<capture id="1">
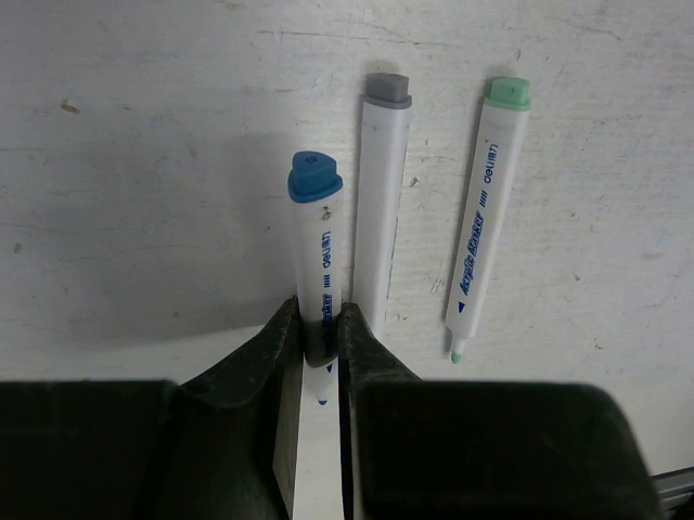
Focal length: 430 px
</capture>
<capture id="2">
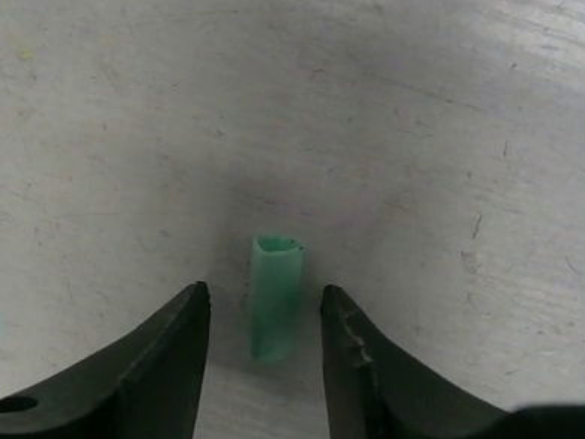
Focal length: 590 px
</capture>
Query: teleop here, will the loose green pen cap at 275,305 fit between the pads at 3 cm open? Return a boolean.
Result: true
